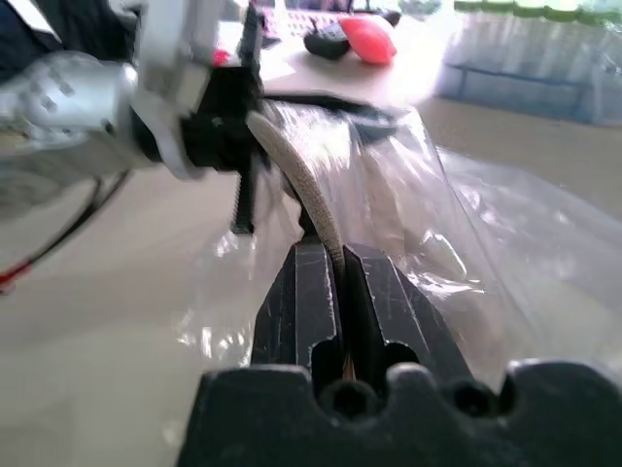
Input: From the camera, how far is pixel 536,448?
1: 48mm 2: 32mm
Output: 1
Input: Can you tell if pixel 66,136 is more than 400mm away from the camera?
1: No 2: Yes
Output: 1
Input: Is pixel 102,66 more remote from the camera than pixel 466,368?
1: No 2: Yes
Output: 2
